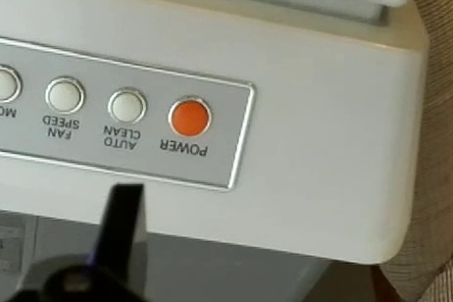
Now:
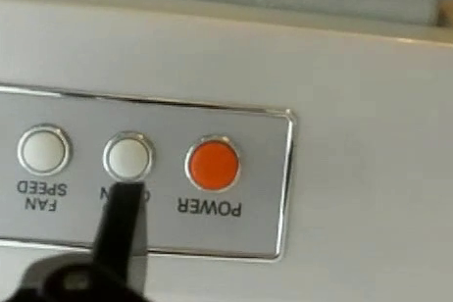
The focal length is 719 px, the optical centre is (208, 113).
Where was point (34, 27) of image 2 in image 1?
[65, 3]
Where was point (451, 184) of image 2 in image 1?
[366, 148]
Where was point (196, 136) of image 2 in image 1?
[179, 96]
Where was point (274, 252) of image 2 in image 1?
[227, 184]
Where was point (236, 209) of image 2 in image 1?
[203, 150]
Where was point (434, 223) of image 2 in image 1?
[350, 173]
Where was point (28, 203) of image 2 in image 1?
[50, 132]
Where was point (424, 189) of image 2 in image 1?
[345, 149]
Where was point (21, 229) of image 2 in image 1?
[44, 150]
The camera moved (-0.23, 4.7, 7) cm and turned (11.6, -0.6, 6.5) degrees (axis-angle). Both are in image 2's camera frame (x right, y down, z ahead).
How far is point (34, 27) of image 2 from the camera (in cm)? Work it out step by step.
Same point in image 1: (65, 3)
Lens distortion: small
Corrected for the turn = (65, 3) rotated by (-11.6, 0.6, -6.5) degrees = (71, 165)
Disparity in y = 165 − 27 = 138 px
Pixels from centre = 165 − 113 = 52 px
Depth = (focal length × move down − pixels from centre × move ahead) / disparity = (719 × 4.7 − 52 × 7) / 138 = (3379.3 − 364) / 138 = 3015.3 / 138 = 21.9 cm
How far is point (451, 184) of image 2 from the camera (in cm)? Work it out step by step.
Same point in image 1: (366, 148)
Lens distortion: small
Corrected for the turn = (366, 148) rotated by (-11.6, 0.6, -6.5) degrees = (390, 278)
Disparity in y = 278 − 184 = 94 px
Pixels from centre = 278 − 113 = 165 px
Depth = (focal length × move down − pixels from centre × move ahead) / disparity = (719 × 4.7 − 165 × 7) / 94 = (3379.3 − 1155) / 94 = 2224.3 / 94 = 23.7 cm
